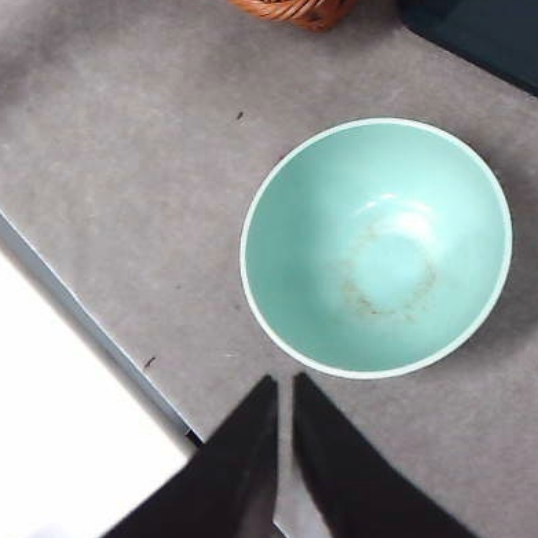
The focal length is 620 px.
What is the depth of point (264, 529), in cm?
10.1
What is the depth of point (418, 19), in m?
0.356
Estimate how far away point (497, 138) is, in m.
0.324
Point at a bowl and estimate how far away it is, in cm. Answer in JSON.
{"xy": [376, 237], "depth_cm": 32.9}
